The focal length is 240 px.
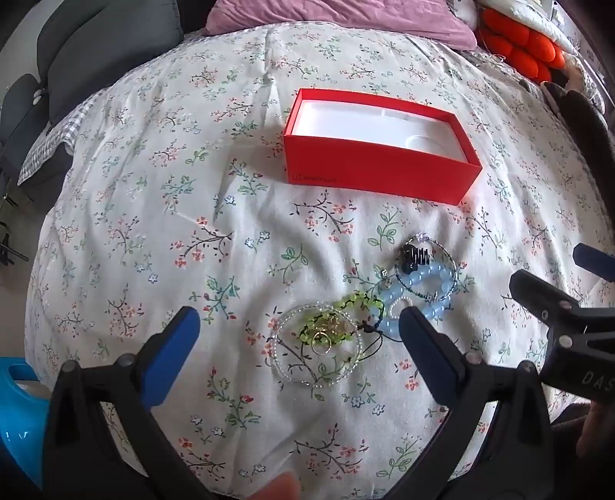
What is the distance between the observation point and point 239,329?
0.541ft

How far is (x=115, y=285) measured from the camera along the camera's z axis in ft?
0.589

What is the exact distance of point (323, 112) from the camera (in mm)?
211

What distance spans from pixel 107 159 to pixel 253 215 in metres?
0.334

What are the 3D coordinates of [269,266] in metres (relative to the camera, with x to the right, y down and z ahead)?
(-0.022, 0.019, 0.186)

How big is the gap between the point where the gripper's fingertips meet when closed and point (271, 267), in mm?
60

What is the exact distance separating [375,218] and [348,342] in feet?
0.347

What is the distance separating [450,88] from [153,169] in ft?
1.608

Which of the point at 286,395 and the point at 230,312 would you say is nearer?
the point at 286,395

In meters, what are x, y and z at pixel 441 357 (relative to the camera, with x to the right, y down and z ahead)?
(0.052, 0.042, 0.067)

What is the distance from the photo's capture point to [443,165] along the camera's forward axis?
0.162 m

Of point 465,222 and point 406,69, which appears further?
point 406,69

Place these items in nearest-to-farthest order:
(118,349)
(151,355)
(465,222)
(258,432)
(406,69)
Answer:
1. (151,355)
2. (258,432)
3. (118,349)
4. (465,222)
5. (406,69)

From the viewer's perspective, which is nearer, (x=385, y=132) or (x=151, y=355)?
(x=151, y=355)

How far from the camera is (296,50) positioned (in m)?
0.312

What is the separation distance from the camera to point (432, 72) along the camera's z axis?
0.983ft

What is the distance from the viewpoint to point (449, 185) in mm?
179

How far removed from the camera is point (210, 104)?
11.18 inches

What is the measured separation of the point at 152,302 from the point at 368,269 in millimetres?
184

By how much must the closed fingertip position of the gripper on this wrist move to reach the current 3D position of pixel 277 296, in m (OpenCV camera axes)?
(-0.015, 0.006, 0.045)

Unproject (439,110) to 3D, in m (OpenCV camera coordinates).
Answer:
(0.155, -0.144, 0.195)

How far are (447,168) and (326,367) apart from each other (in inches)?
7.29

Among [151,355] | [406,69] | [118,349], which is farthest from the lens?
[406,69]

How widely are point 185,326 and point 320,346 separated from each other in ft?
0.326

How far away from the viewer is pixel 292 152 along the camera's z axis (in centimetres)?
18.6

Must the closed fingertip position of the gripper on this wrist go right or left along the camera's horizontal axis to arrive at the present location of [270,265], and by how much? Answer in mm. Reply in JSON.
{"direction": "left", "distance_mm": 21}

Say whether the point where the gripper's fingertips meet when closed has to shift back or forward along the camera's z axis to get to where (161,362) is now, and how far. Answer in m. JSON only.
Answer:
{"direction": "back", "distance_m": 0.062}
